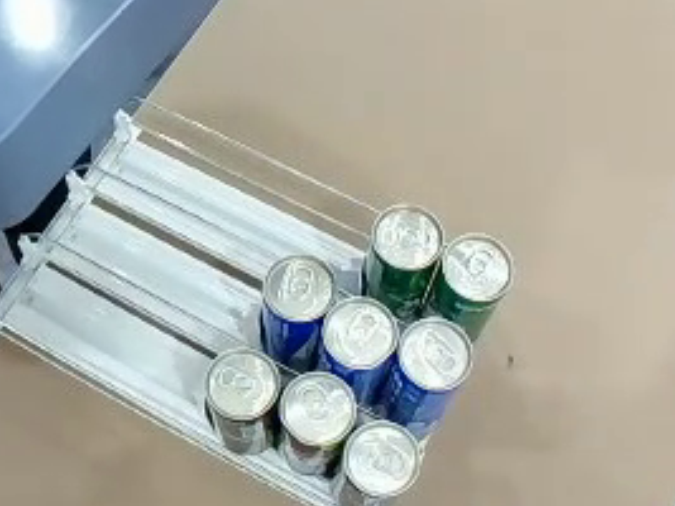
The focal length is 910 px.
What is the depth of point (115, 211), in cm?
81.1
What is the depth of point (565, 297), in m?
0.755
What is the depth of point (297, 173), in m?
0.814
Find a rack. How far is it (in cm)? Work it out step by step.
Location: (137, 284)
Edges: (173, 431), (319, 182)
Span in pixels = sqrt((319 - 173)^2 + (431 - 182)^2) = 289 px
Real span: about 25.8 cm
Depth = focal length * real span / span in pixels = 910 * 25.8 / 289 = 81.2 cm
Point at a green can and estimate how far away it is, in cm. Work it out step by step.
Location: (408, 239)
Edges: (367, 252), (435, 269)
Span in pixels = sqrt((435 - 367)^2 + (269 - 252)^2) = 70 px
Real span: about 5.0 cm
Depth = focal length * real span / span in pixels = 910 * 5.0 / 70 = 65.0 cm
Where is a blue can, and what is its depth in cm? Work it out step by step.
Location: (436, 347)
Edges: (396, 360), (457, 390)
Span in pixels = sqrt((457 - 396)^2 + (390 - 360)^2) = 68 px
Real span: about 4.6 cm
Depth = focal length * real span / span in pixels = 910 * 4.6 / 68 = 61.6 cm
